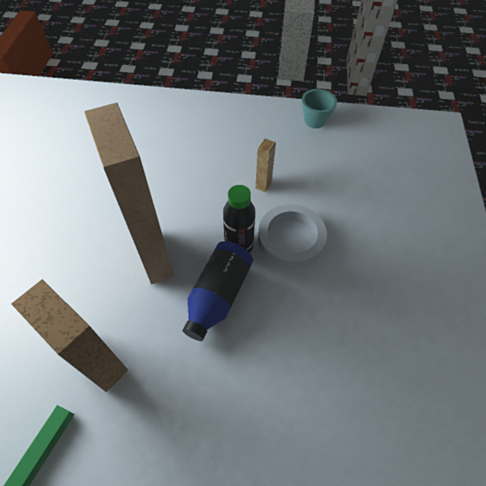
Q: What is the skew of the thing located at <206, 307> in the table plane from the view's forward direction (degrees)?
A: about 22 degrees
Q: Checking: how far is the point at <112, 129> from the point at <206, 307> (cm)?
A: about 23.9 centimeters
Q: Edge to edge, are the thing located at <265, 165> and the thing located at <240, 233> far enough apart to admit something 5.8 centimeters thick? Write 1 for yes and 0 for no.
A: 1
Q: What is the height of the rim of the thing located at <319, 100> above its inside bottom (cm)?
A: about 4.5 centimeters
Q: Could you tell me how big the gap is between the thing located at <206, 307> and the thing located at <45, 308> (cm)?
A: about 8.1 centimeters
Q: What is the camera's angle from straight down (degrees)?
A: about 32 degrees
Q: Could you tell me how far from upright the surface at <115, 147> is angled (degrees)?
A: about 90 degrees
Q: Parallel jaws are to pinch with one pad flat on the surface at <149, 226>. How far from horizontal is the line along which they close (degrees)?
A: about 0 degrees
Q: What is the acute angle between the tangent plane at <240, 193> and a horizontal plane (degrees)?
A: about 0 degrees
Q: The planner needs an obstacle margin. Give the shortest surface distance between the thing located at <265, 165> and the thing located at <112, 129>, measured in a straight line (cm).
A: about 18.0 centimeters
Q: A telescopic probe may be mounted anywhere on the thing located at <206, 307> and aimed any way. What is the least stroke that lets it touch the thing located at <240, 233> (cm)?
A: about 1.1 centimeters
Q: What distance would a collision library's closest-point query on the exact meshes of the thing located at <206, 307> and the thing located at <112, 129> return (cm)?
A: about 4.4 centimeters
